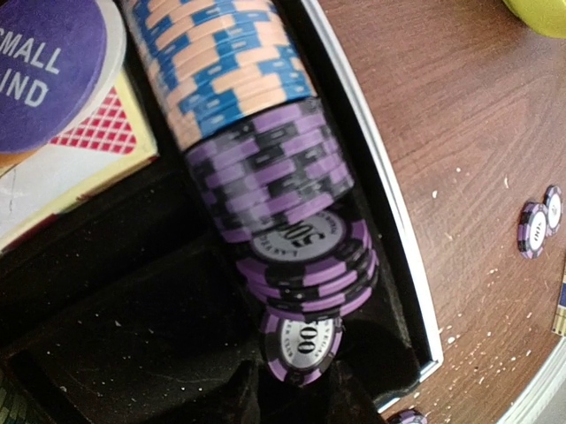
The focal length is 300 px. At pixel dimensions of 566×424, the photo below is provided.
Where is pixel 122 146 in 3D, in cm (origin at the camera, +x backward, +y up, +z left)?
(-6.7, 1.9, 4.3)

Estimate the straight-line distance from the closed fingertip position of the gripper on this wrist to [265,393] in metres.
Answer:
0.025

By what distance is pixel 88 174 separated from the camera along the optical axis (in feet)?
0.215

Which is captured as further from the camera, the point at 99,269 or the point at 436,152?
the point at 436,152

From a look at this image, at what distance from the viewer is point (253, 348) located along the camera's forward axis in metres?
0.108

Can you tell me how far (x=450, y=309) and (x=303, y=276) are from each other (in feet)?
0.400

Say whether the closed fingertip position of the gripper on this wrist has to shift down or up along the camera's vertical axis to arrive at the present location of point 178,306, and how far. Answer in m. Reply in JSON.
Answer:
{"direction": "up", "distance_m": 0.023}

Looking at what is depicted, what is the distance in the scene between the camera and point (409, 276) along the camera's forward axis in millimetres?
93

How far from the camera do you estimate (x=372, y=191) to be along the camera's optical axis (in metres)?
0.088

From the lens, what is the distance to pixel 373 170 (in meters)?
0.084

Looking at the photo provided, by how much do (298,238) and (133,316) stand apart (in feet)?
0.215

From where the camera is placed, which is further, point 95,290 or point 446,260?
point 446,260

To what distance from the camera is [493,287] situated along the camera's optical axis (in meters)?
0.158

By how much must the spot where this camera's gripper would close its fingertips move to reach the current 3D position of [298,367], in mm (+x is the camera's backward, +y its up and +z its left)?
(-3, 1, -2)

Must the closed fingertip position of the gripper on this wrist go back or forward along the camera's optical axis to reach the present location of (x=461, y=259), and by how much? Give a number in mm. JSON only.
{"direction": "forward", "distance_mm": 50}

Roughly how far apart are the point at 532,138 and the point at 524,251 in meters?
0.080

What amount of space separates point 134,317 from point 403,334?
100 mm

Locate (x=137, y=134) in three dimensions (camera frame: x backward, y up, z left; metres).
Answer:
(-0.068, 0.022, 0.040)

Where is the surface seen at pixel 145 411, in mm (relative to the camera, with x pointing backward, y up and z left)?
(-98, -80, 61)

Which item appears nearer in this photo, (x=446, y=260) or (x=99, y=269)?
(x=99, y=269)

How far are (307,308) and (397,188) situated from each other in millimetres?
44

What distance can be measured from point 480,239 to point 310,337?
11.6 centimetres

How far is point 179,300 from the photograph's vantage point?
0.318 feet

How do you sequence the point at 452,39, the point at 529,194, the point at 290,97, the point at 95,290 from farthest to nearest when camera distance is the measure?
the point at 529,194, the point at 452,39, the point at 95,290, the point at 290,97

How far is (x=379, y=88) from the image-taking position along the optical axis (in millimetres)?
115

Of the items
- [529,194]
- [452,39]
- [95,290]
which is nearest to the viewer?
[95,290]

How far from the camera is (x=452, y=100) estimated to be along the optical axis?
5.05 inches
